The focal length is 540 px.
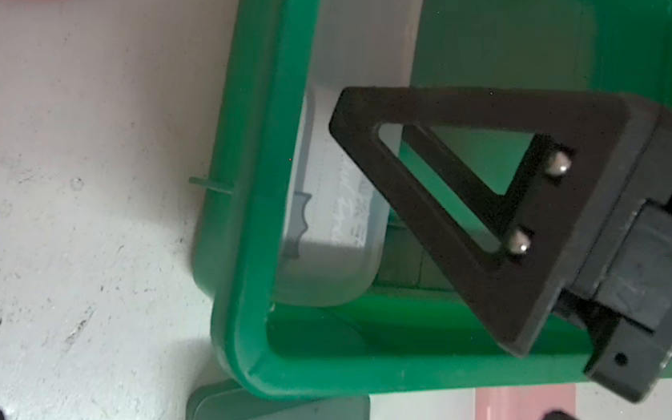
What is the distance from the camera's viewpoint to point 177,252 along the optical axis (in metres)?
0.19

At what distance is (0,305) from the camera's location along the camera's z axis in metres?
0.16

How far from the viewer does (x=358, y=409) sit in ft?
0.73

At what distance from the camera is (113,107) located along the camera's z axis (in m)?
0.17

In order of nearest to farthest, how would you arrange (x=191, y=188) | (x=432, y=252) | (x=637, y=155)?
(x=637, y=155) → (x=432, y=252) → (x=191, y=188)

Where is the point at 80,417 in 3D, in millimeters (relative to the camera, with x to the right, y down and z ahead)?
(-85, 64, 177)

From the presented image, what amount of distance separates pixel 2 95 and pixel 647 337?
0.617 feet

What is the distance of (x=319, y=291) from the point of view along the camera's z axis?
0.21m

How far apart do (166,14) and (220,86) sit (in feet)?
0.10

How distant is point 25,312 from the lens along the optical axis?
161 mm

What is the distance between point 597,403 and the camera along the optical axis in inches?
15.21

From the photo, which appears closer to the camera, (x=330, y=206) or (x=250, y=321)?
(x=250, y=321)

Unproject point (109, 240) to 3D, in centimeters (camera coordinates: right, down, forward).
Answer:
(-7.7, 0.9, 17.5)

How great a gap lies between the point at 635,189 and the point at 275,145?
88 mm

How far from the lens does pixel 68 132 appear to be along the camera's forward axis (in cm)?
16.2

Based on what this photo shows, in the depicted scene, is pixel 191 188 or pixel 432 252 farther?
pixel 191 188

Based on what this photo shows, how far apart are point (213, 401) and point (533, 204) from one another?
0.12 m

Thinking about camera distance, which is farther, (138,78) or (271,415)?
(271,415)

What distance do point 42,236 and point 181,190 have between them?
1.89 inches

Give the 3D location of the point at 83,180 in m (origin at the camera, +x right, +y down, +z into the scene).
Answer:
(-0.083, -0.009, 0.167)

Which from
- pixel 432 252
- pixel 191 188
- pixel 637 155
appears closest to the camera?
pixel 637 155

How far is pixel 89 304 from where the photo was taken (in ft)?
0.57

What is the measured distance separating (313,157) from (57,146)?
8.8 centimetres
